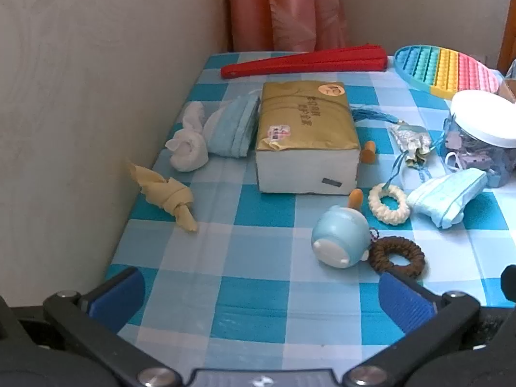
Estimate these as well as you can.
Grasp planning: width of the knotted yellow cloth seen at x=169, y=194? [cm] Use a full sentence.
The knotted yellow cloth seen at x=169, y=194 measures 3.3 cm across.

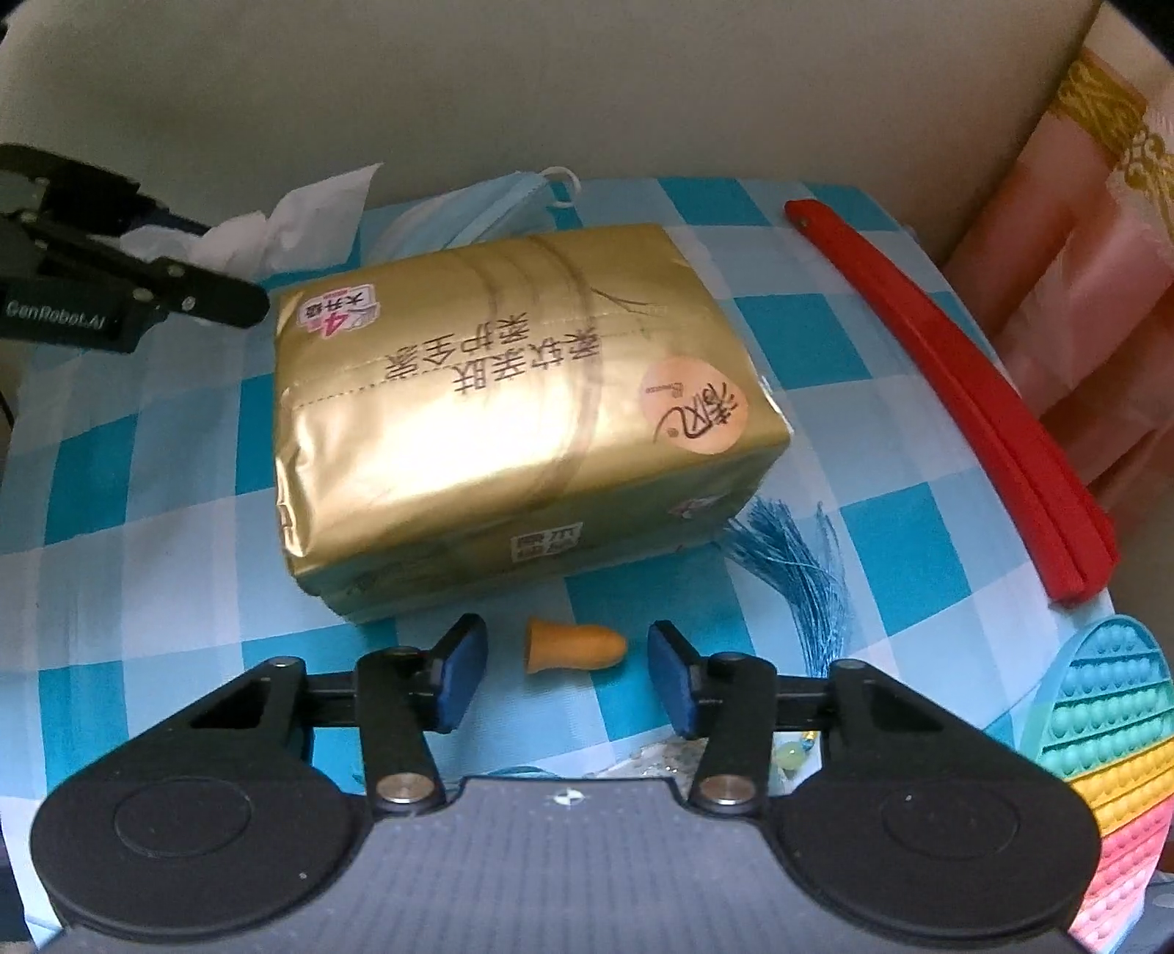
Grasp planning: width of the orange foam earplug? [cm] Use a full sentence.
The orange foam earplug measures 1.4 cm across.

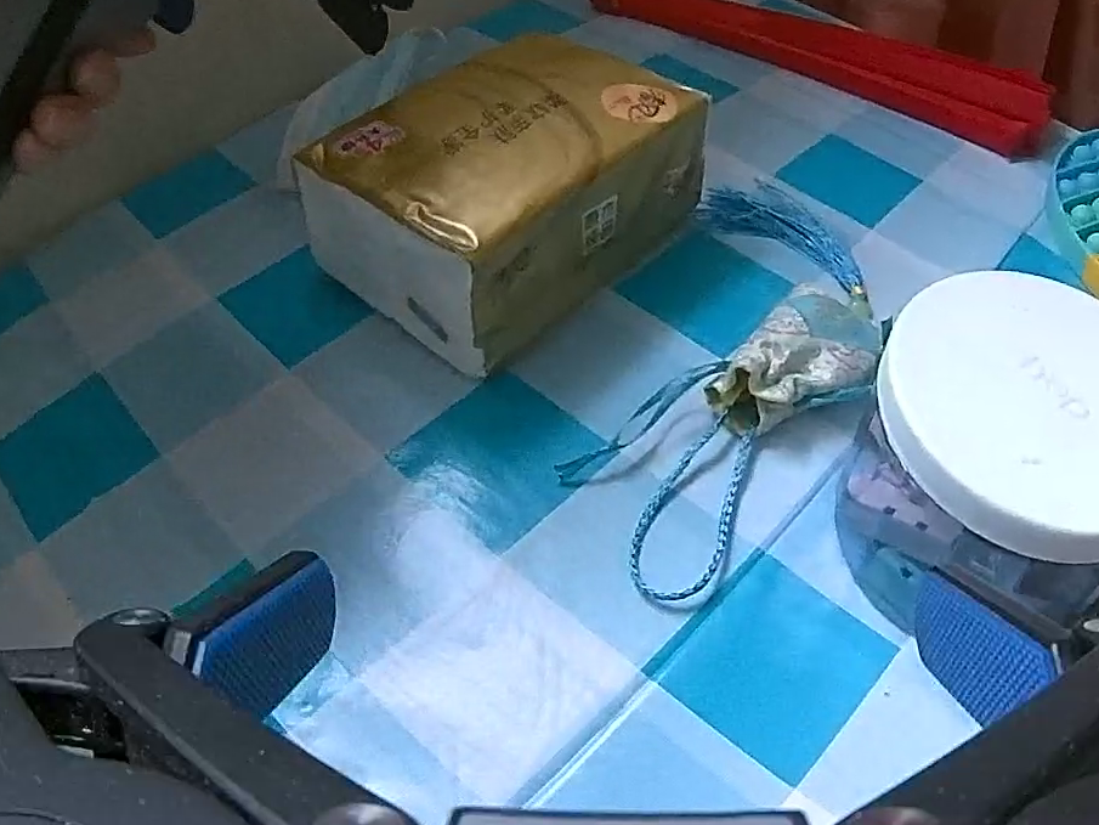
Grasp planning: width of the tissue pack? [cm] Use a full sentence.
The tissue pack measures 14.7 cm across.

